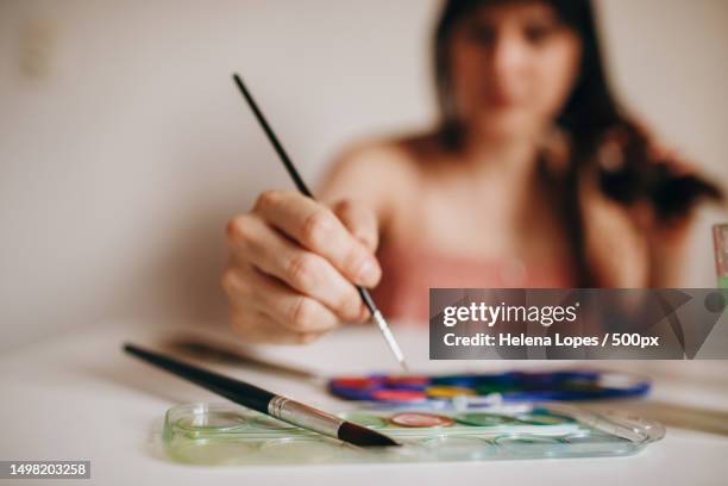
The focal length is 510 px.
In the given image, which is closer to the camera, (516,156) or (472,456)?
(472,456)

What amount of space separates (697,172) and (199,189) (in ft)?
2.44

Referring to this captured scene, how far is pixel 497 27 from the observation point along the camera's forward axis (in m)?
0.73

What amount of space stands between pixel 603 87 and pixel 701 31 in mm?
165

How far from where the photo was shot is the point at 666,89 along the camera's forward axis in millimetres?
782

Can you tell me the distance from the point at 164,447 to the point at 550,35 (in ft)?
2.40

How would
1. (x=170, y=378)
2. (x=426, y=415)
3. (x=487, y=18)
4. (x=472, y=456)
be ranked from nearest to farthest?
1. (x=472, y=456)
2. (x=426, y=415)
3. (x=170, y=378)
4. (x=487, y=18)

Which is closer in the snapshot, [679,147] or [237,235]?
[237,235]

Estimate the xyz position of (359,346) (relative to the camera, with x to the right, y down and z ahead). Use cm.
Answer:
(0, 11, 53)

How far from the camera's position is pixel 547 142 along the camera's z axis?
0.78m

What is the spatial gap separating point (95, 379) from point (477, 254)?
52cm

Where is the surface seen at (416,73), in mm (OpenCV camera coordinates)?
(77, -247, 747)

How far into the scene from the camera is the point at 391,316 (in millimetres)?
713

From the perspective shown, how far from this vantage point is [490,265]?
0.73m

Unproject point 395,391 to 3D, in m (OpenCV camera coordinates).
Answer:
(0.02, 0.09, 0.32)

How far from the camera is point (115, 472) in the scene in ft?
0.72

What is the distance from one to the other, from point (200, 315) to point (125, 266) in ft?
0.38

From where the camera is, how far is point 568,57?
76cm

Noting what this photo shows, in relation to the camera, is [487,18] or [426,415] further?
[487,18]

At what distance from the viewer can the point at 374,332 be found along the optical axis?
0.61 m

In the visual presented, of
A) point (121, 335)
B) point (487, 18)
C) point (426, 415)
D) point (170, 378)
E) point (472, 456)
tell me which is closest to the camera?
point (472, 456)

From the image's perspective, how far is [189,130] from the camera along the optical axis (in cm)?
68

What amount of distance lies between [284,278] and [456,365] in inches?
7.6
